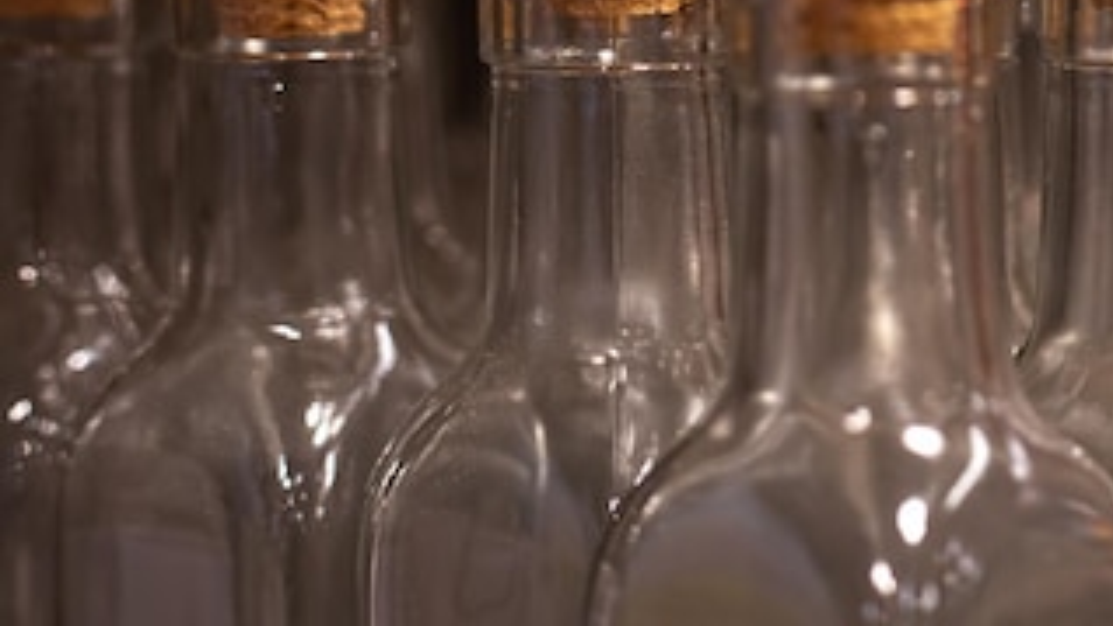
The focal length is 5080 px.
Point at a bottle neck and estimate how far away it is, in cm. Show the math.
Position in the image: (880, 236)
Edge pixels: (876, 61), (880, 393)
Apparent span = sqrt((880 - 876)^2 + (393 - 61)^2) = 332 px
Actual span ≈ 3.6 cm
Distance = focal length * actual span / apparent span = 5080 * 3.6 / 332 = 55.1 cm
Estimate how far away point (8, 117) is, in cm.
64.3
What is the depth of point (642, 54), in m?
0.589
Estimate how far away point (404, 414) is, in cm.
62.0
